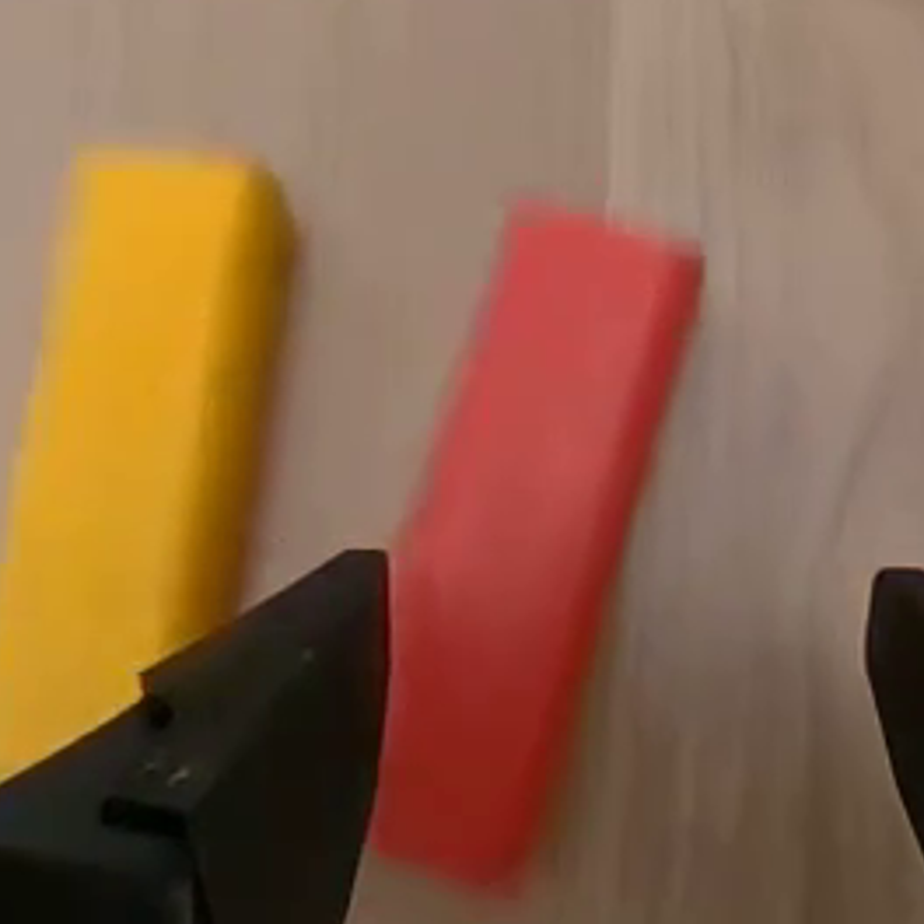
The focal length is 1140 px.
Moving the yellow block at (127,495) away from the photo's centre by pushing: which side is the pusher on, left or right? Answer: Right.
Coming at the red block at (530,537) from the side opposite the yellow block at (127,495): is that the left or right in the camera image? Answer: Right.
